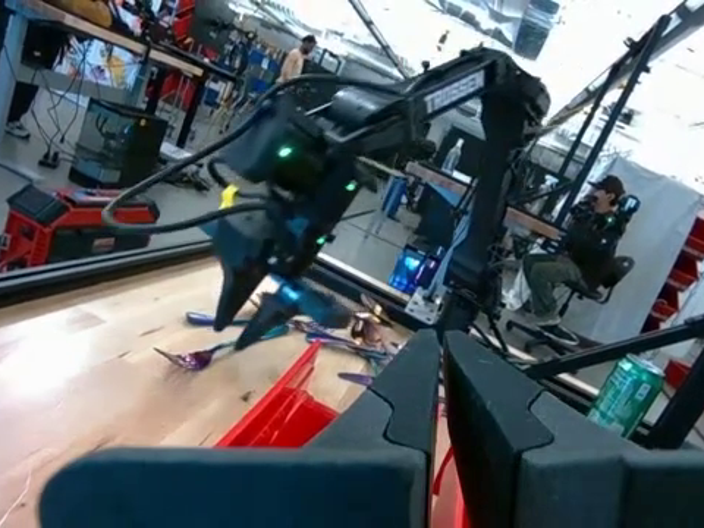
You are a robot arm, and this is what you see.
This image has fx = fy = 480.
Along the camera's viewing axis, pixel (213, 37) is 14 ft out.
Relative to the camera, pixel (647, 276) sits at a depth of 11 ft.
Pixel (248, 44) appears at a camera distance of 15 ft.
